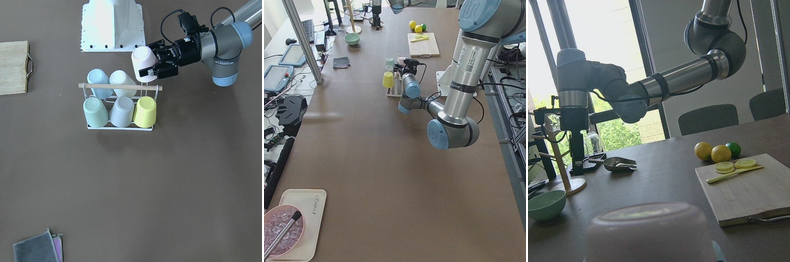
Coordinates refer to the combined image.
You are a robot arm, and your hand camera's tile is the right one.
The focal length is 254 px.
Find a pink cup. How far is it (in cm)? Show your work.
Location: (648, 230)
Edges: (587, 232), (709, 232)
Size in pixels = 709 - 587 = 122 px
True size ≈ 4.2 cm
Depth = focal length * true size / size in pixels = 254 * 4.2 / 122 = 8.7 cm
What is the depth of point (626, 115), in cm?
67.7
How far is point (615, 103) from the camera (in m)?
0.674
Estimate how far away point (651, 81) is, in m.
0.691
